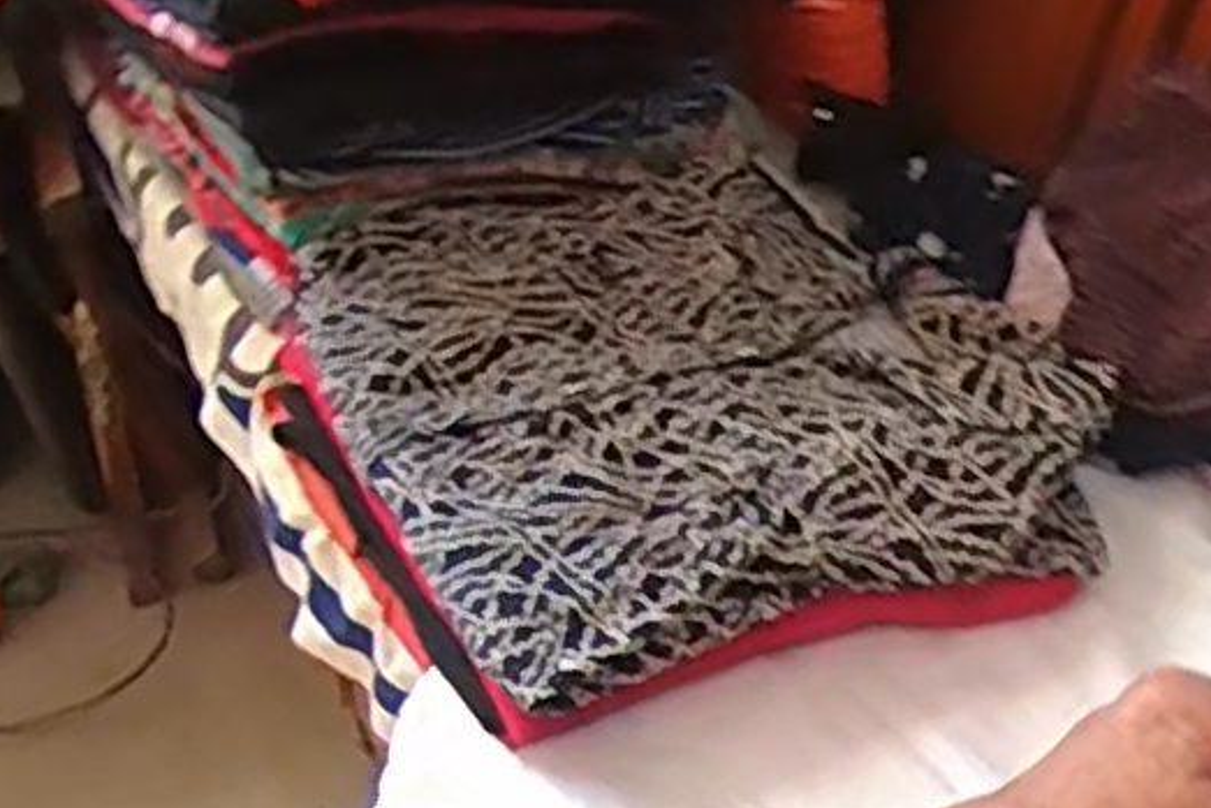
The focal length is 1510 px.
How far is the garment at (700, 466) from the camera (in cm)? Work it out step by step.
Edge pixels: (320, 394), (1110, 394)
Actual size ≈ 39.3 cm
Apparent size = 1110 - 320 = 790 px
Distance from the camera = focal length * actual size / apparent size = 1510 * 39.3 / 790 = 75.1 cm
